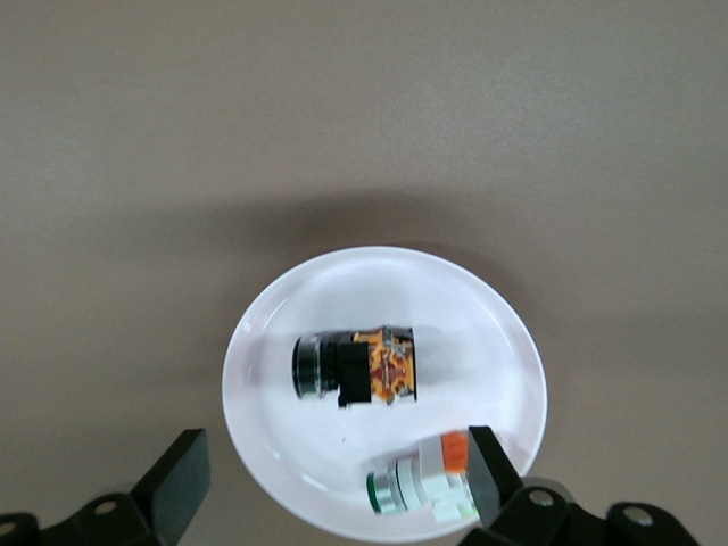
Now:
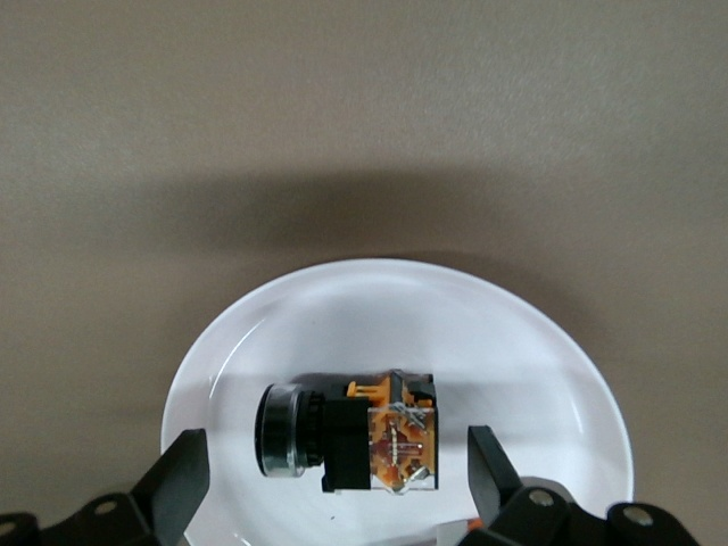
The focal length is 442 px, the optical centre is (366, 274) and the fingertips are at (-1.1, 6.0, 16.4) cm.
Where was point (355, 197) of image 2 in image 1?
[354, 207]
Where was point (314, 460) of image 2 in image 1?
[332, 385]
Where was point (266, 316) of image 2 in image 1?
[294, 291]
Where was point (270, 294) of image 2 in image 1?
[296, 275]
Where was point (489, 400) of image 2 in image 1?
[452, 344]
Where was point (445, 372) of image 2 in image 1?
[421, 326]
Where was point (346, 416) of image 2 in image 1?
[353, 353]
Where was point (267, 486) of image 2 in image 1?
[300, 408]
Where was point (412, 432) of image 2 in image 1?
[398, 362]
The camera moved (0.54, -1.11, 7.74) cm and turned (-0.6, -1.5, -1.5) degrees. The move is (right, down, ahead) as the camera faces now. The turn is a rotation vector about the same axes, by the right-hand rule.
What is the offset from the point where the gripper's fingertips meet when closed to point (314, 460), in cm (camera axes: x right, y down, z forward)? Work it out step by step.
In image 1: (332, 385)
Lens distortion: small
With the camera's turn undone = (332, 385) rotated by (0.6, 1.5, 1.5) degrees = (341, 379)
Parallax in y = 379 - 460 = -81 px
Pixels from centre = 379 - 274 = 105 px
Depth = (focal length × move down - pixels from centre × move ahead) / parallax = (442 × (-1.11) - 105 × 7.74) / (-81) = (-490.62 - 812.7) / (-81) = -1303.32 / (-81) = 16.1 cm
Right of the camera = (x - centre x) × depth / focal length = (314 - 366) × 16.1 / 442 = -1.9 cm
Down from the camera = (y - centre y) × depth / focal length = (460 - 274) × 16.1 / 442 = 6.8 cm
From the fingertips = (right, down, depth) - fingertips = (-1.9, 6.8, 16.1) - (-1.1, 6.0, 16.4) = (-0.8, 0.8, -0.3) cm
Between the fingers? yes
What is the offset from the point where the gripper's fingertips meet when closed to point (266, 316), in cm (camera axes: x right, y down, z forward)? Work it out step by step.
In image 1: (294, 291)
Lens distortion: small
With the camera's turn undone = (294, 291) rotated by (0.6, 1.5, 1.5) degrees = (305, 285)
Parallax in x = 305 - 266 = 39 px
Pixels from centre = 305 - 366 = -61 px
Depth = (focal length × move right - pixels from centre × move ahead) / parallax = (442 × 0.54 - (-61) × 7.74) / 39 = (238.68 - (-472.14)) / 39 = 710.82 / 39 = 18.2 cm
Right of the camera = (x - centre x) × depth / focal length = (266 - 366) × 18.2 / 442 = -4.1 cm
Down from the camera = (y - centre y) × depth / focal length = (316 - 274) × 18.2 / 442 = 1.7 cm
From the fingertips = (right, down, depth) - fingertips = (-4.1, 1.7, 18.2) - (-1.1, 6.0, 16.4) = (-3.0, -4.3, 1.8) cm
Between the fingers? no
